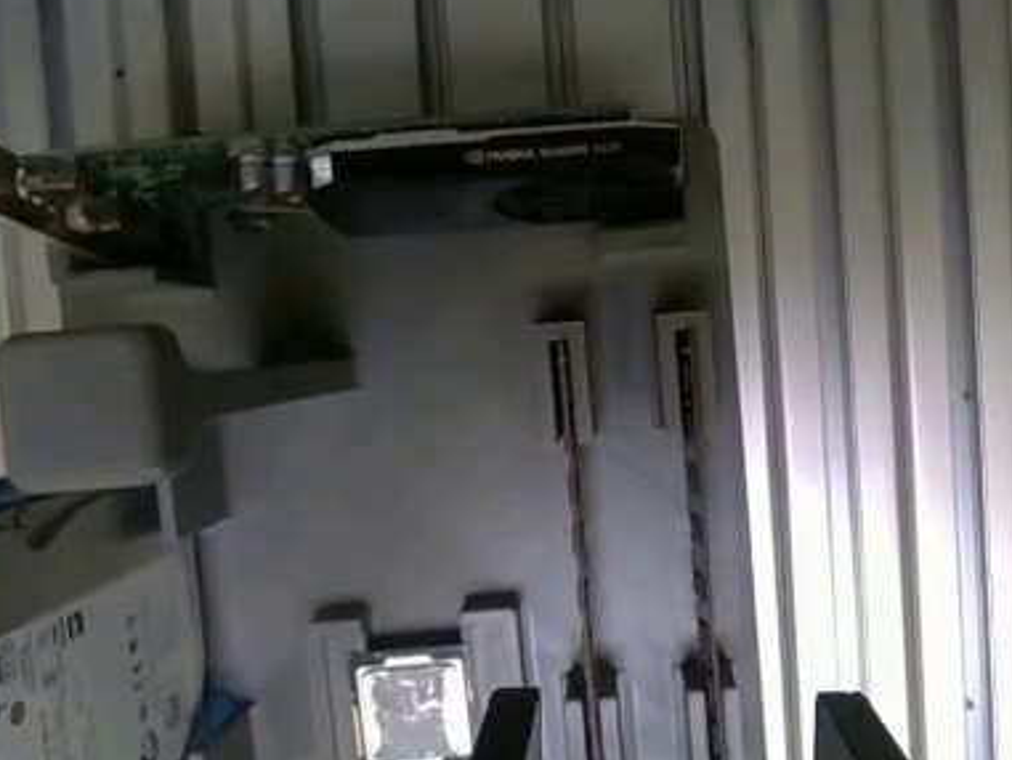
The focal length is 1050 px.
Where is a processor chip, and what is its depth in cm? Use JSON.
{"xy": [413, 694], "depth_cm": 31.4}
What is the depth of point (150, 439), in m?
0.186
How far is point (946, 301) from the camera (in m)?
0.322
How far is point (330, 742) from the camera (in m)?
0.318
